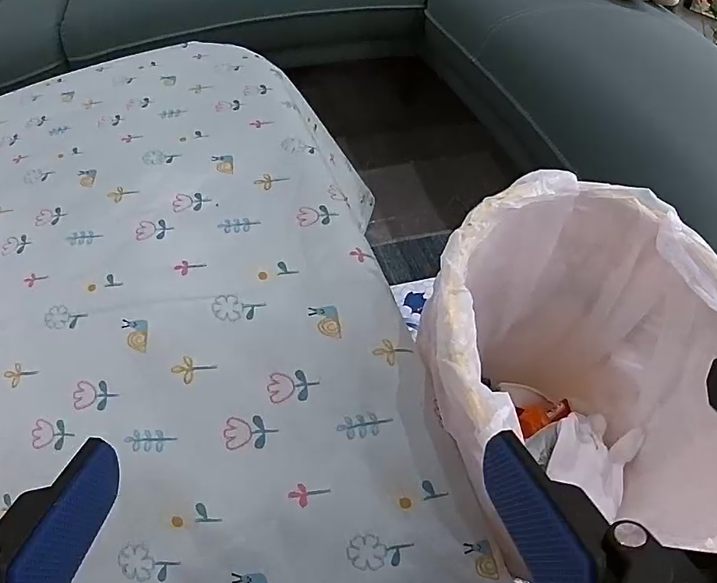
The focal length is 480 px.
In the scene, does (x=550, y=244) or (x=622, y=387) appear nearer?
(x=550, y=244)

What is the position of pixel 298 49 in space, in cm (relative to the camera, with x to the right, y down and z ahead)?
(-10.5, -46.6, 83.6)

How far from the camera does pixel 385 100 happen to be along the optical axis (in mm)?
1120

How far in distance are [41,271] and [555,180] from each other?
323mm

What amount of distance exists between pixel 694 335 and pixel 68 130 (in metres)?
0.506

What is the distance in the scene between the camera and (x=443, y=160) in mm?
1015

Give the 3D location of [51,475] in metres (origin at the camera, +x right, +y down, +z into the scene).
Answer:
(-0.139, 0.086, 0.176)

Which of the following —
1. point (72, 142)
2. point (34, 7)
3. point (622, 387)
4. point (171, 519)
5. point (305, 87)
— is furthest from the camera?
point (305, 87)

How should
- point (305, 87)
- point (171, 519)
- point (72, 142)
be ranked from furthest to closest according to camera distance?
1. point (305, 87)
2. point (72, 142)
3. point (171, 519)

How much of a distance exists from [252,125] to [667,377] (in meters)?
0.371

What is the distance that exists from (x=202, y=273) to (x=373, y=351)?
0.101 metres

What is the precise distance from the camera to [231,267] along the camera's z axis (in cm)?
25.5

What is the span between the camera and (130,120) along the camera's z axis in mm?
329

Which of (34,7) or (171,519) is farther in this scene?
(34,7)

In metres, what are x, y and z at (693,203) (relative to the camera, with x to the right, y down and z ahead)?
(0.394, -0.103, 0.454)

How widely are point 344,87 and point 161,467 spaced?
3.667 ft

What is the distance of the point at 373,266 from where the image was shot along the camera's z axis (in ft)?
0.876

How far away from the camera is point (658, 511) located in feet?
0.943

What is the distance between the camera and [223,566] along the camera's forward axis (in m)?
0.168

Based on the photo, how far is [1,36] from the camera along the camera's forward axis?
0.577m

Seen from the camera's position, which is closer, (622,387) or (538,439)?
(538,439)

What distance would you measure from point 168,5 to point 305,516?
80.5 centimetres

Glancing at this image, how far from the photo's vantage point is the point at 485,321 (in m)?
0.380
